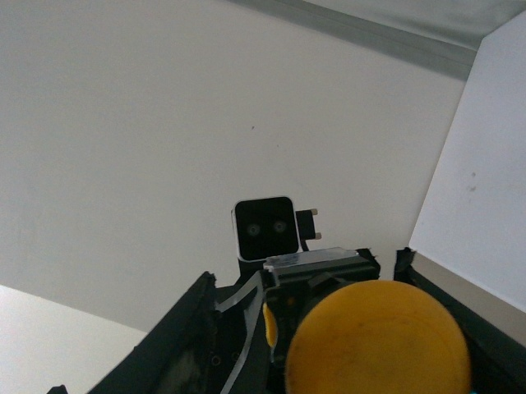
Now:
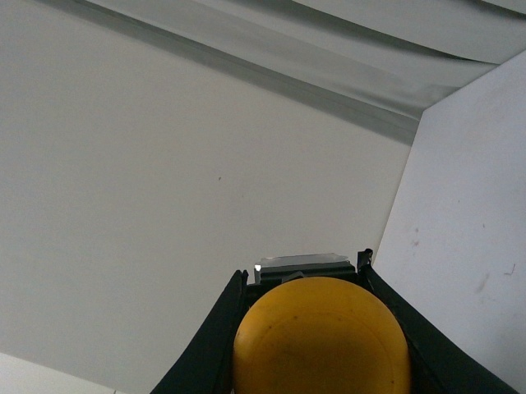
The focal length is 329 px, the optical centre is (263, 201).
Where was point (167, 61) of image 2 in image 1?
[192, 0]
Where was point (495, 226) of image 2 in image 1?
out of view
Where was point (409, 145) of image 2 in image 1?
[464, 81]
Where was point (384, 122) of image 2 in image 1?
[435, 56]
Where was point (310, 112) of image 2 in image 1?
[350, 48]
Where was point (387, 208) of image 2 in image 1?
[436, 153]
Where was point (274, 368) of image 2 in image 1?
moved
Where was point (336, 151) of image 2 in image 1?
[380, 92]
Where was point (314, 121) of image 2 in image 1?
[355, 59]
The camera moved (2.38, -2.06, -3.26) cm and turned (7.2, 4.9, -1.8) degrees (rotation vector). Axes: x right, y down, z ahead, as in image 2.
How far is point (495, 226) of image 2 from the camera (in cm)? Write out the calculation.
Same point in image 1: out of view, so can't triangulate
Estimated depth ≈ 46.6 cm
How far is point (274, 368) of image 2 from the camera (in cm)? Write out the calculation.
Same point in image 1: it moved, so can't triangulate
Estimated depth ≈ 6.4 cm
